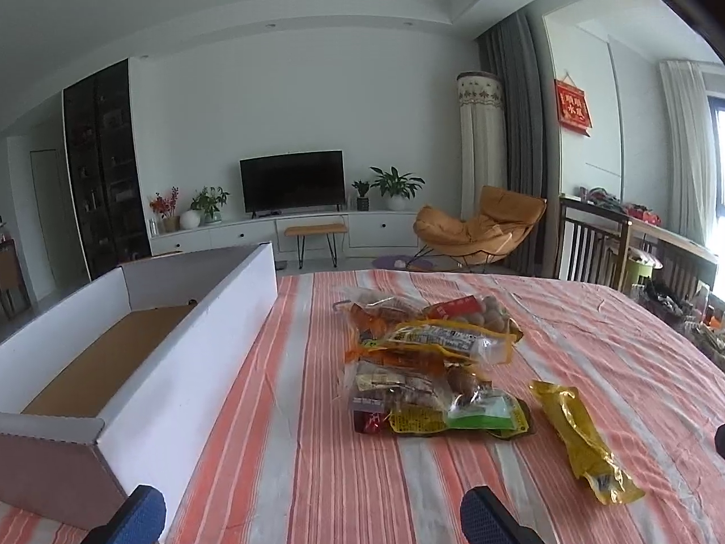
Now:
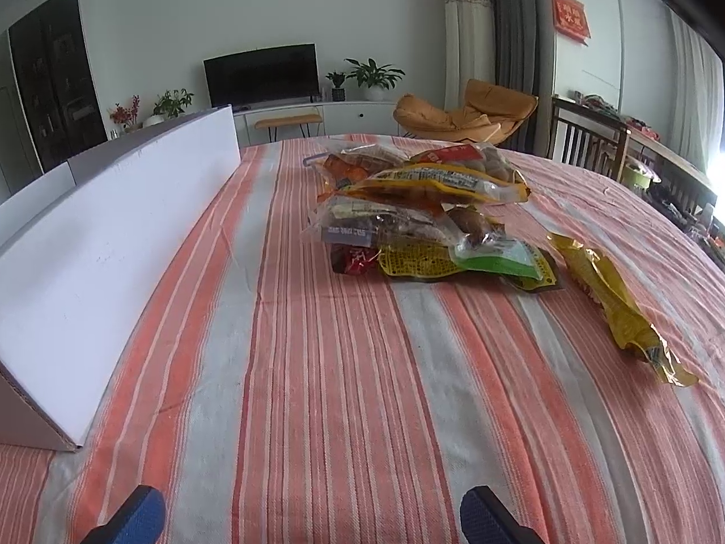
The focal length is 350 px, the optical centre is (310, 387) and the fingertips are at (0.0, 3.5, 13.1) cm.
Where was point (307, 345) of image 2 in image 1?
[334, 488]
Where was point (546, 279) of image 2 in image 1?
[520, 427]
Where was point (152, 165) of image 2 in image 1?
[217, 322]
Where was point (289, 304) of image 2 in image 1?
[322, 454]
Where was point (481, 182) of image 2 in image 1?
[477, 341]
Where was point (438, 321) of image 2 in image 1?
[429, 471]
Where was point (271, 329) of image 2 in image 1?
[308, 474]
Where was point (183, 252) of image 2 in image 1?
[235, 391]
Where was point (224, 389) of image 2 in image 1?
[274, 517]
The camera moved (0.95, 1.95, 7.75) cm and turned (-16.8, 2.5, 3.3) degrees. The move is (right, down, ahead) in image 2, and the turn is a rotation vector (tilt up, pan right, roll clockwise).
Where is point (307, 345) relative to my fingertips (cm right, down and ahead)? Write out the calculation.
Same point in image 1: (334, 488)
Lens distortion: too large to triangulate
Depth ≈ 17.8 cm
Right of the camera = (x − centre x) × depth / focal length = (307 − 310) × 17.8 / 350 = -0.2 cm
Down from the camera = (y − centre y) × depth / focal length = (345 − 387) × 17.8 / 350 = -2.1 cm
From the fingertips = (right, down, depth) − fingertips = (-0.2, -2.1, 17.8) − (0.0, 3.5, 13.1) = (-0.2, -5.6, 4.7) cm
Between the fingers? no
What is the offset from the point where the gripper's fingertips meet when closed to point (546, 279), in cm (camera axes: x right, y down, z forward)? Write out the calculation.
Same point in image 1: (520, 427)
Lens distortion: too large to triangulate
Depth ≈ 18.8 cm
Right of the camera ≈ 15.8 cm
Down from the camera ≈ -7.3 cm
From the fingertips = (right, down, depth) − fingertips = (15.8, -7.3, 18.8) − (0.0, 3.5, 13.1) = (15.8, -10.8, 5.7) cm
Between the fingers? no
